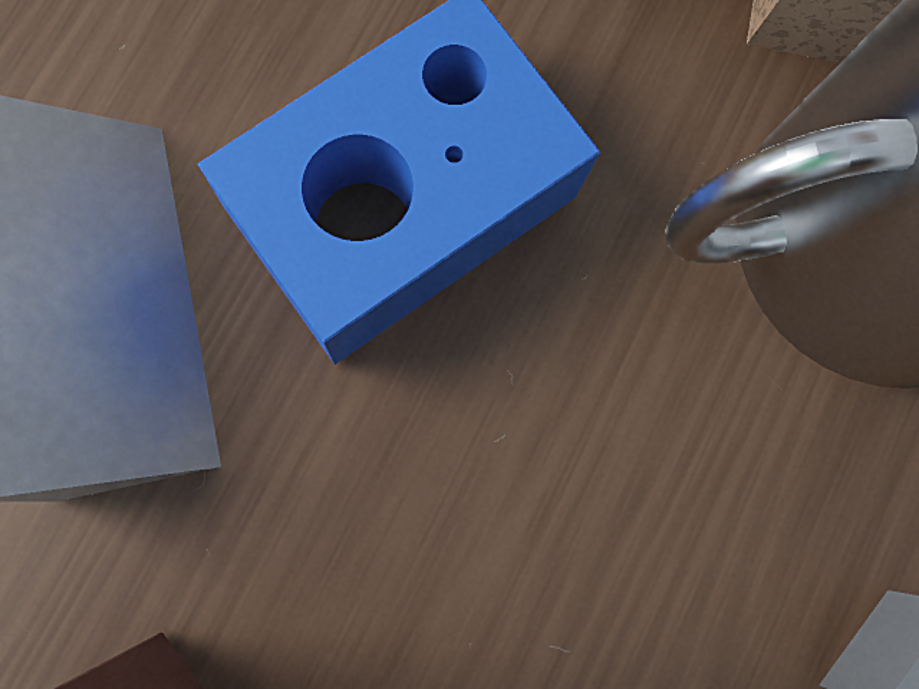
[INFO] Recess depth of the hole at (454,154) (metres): 0.008 metres
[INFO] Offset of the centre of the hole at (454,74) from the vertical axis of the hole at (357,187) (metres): 0.039 metres
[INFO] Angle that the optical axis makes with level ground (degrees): 80 deg
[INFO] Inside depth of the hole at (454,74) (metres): 0.030 metres
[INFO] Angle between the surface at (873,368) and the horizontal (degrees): 90 deg
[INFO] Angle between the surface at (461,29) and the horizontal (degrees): 0 deg
